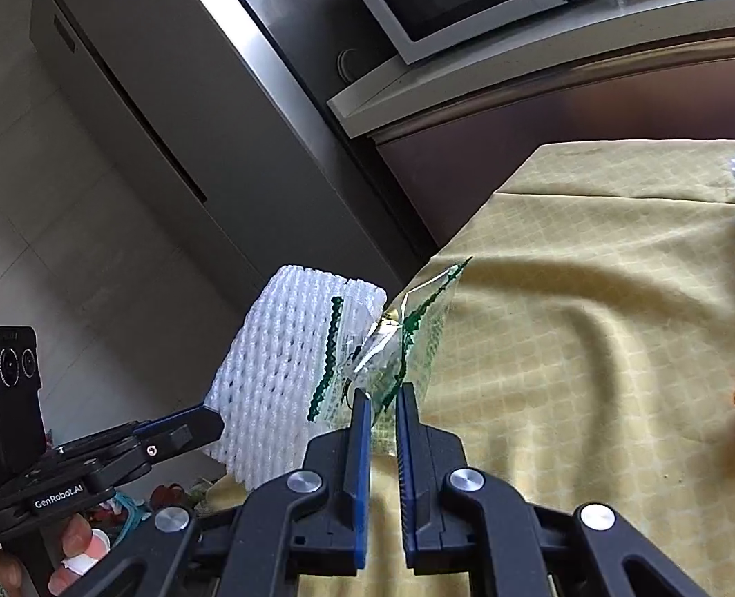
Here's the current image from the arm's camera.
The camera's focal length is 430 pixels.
Operator: The yellow cloth at pixel <584, 371> is how far from the camera? Report lengths in inches. Just the number.
Robot: 7.5
Operator: depth of pixel <380, 221>
Report lengths in inches. Just the number.
Robot: 32.1
Operator: Given pixel <472, 13> and pixel <179, 281>, return the one closer to the camera.
Robot: pixel <472, 13>
Operator: Which has the lower depth value, the fridge door at pixel <211, 47> or pixel <313, 516>?
Robot: pixel <313, 516>
Operator: Guess how far pixel <444, 553> is from the lens. Report lengths in inches. Just the number.
Robot: 2.4
Operator: Along the viewing direction, how far away is pixel <627, 127>? Report lengths in inches. Just the number.
Robot: 17.6
